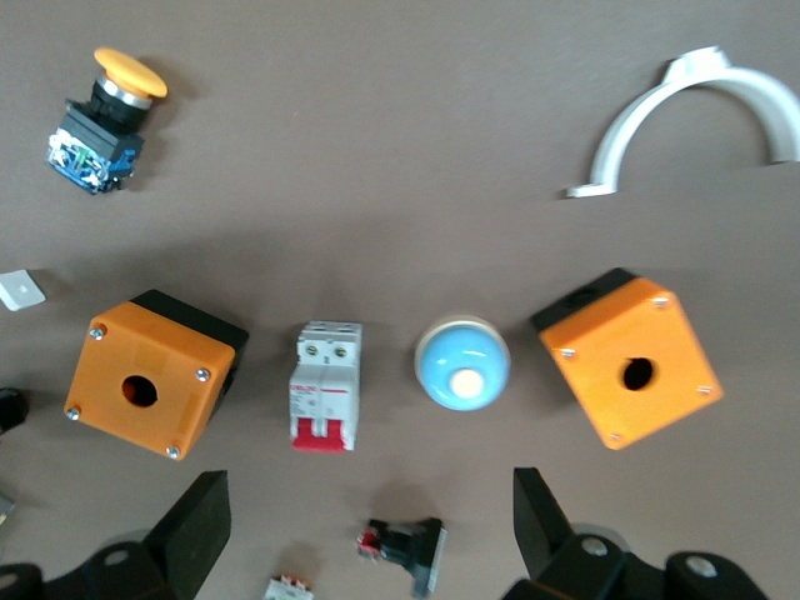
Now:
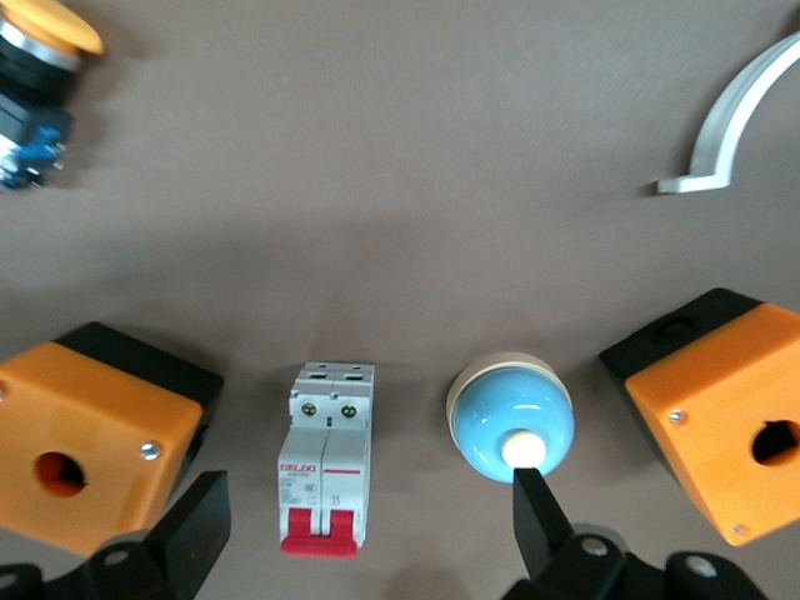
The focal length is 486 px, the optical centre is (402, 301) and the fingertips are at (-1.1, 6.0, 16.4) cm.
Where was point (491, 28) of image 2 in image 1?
[445, 76]
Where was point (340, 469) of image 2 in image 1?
[333, 389]
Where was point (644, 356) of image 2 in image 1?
[556, 315]
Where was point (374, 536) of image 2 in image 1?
[361, 457]
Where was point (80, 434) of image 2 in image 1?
[155, 362]
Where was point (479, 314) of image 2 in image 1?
[439, 286]
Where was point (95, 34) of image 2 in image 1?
[162, 83]
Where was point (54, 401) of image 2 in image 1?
[137, 339]
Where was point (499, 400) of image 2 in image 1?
[451, 348]
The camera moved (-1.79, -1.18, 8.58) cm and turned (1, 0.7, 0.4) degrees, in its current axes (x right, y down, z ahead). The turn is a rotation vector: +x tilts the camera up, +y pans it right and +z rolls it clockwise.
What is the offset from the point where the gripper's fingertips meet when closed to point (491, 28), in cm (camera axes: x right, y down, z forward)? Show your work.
Same point in image 1: (445, 76)
Lens distortion: small
With the camera's turn undone = (445, 76) rotated by (-1, -0.7, -0.4) degrees = (437, 86)
Disparity in y = 86 − 28 = 58 px
Pixels from centre = 86 − 301 = -215 px
Depth = (focal length × move down − pixels from centre × move ahead) / disparity = (486 × (-1.18) − (-215) × 8.58) / 58 = (-573.48 − (-1844.7)) / 58 = 1271.22 / 58 = 21.9 cm
Right of the camera ≈ 4.1 cm
Down from the camera ≈ -12.5 cm
From the fingertips = (right, down, depth) − fingertips = (4.1, -12.5, 21.9) − (-1.1, 6.0, 16.4) = (5.2, -18.5, 5.5) cm
If I closed now, would that point be between the fingertips? no
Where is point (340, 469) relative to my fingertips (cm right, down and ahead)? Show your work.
Same point in image 1: (333, 389)
Lens distortion: small
With the camera's turn undone = (333, 389) rotated by (-1, -0.7, -0.4) degrees = (327, 398)
Disparity in y = 398 − 469 = -71 px
Pixels from centre = 398 − 301 = 97 px
Depth = (focal length × move down − pixels from centre × move ahead) / disparity = (486 × (-1.18) − 97 × 8.58) / (-71) = (-573.48 − 832.26) / (-71) = -1405.74 / (-71) = 19.8 cm
Right of the camera = (x − centre x) × depth / focal length = (340 − 402) × 19.8 / 486 = -2.5 cm
Down from the camera = (y − centre y) × depth / focal length = (469 − 301) × 19.8 / 486 = 6.8 cm
From the fingertips = (right, down, depth) − fingertips = (-2.5, 6.8, 19.8) − (-1.1, 6.0, 16.4) = (-1.4, 0.8, 3.4) cm
If I closed now, would that point be between the fingertips? no
